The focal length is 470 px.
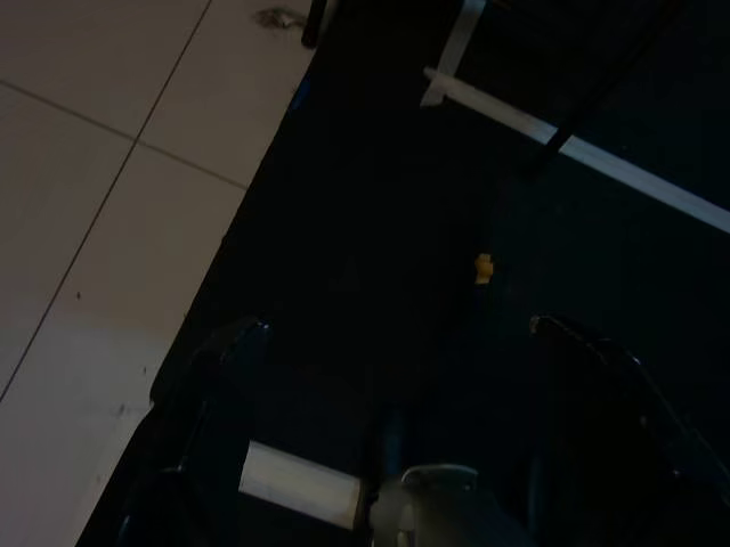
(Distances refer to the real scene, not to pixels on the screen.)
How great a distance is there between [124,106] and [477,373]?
2.214 feet

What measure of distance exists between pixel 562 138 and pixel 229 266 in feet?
1.756

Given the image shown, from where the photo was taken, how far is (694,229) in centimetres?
81.4

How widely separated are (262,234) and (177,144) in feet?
0.621

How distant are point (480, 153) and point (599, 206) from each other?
0.222 metres

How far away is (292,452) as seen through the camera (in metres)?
0.668

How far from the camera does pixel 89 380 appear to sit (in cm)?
64.7

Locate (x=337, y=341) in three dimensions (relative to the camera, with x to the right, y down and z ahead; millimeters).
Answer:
(-58, 104, 701)

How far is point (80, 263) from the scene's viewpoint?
0.661m

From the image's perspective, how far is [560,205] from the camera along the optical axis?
2.549 ft

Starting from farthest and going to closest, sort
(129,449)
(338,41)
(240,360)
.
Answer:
(338,41)
(240,360)
(129,449)

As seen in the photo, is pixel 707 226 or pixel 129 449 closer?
pixel 129 449

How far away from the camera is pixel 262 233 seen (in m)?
0.706

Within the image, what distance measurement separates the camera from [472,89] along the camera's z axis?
0.777 metres

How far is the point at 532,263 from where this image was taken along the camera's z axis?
759mm

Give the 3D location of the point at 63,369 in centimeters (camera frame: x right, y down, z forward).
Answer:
(-43.8, 13.6, 64.3)

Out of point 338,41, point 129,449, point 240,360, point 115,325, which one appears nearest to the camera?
point 129,449

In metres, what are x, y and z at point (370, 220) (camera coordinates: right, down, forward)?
(-0.009, -0.081, 0.731)

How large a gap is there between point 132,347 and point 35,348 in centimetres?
12.8

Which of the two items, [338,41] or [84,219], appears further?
[338,41]

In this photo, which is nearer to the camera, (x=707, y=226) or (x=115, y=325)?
(x=115, y=325)

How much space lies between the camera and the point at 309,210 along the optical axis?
0.720 metres

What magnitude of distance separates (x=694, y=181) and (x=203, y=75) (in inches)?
33.27
